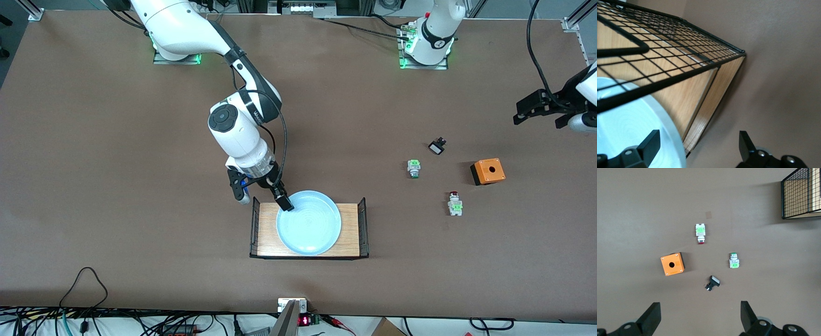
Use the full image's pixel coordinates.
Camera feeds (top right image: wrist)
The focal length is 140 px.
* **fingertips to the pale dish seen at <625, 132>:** 12.2 centimeters
